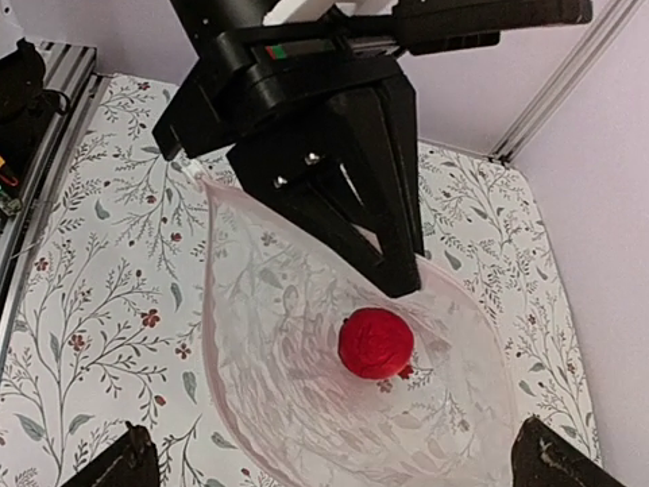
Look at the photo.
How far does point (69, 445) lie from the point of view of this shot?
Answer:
334 millimeters
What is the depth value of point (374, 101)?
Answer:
147 millimeters
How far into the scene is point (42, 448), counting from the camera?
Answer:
322 millimeters
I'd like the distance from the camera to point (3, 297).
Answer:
382 millimeters
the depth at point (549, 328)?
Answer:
591 millimeters
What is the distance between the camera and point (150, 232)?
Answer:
473 millimeters
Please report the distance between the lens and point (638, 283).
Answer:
516 millimeters
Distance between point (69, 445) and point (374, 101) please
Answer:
378 millimeters
